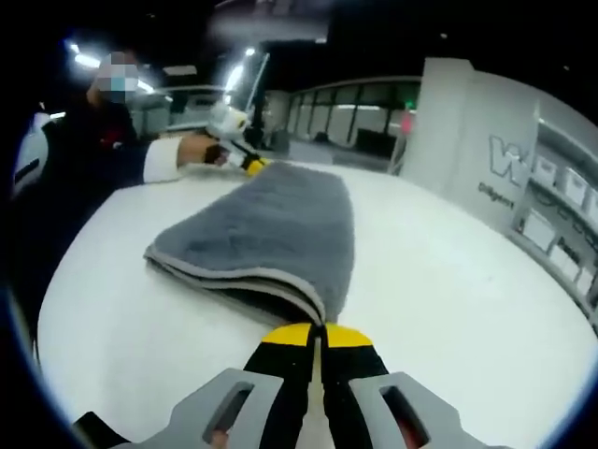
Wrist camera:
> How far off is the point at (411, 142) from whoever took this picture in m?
2.205
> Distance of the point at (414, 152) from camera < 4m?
Yes.
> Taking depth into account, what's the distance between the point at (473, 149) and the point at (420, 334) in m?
2.522
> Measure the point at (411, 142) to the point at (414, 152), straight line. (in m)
0.151
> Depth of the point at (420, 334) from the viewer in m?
0.135
